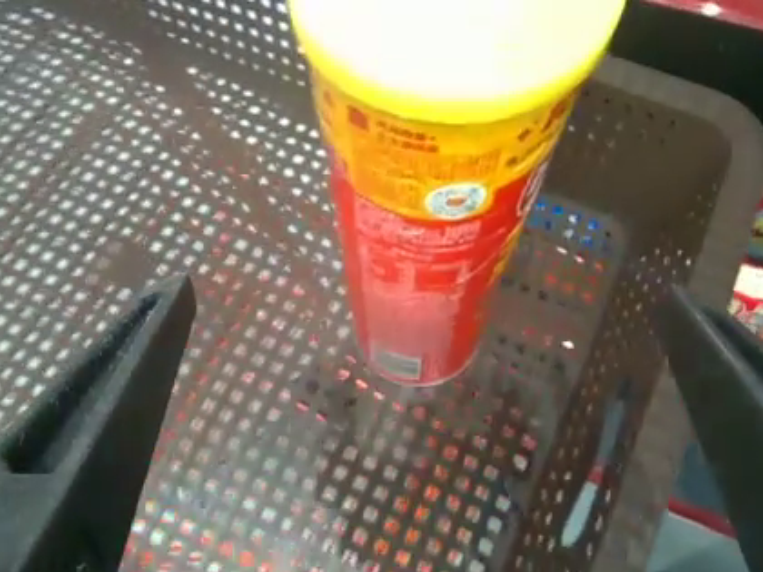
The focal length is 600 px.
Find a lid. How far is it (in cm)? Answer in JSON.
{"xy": [440, 60], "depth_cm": 10.6}
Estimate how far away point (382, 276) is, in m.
0.182
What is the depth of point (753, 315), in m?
0.508
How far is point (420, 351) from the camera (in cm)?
23.9
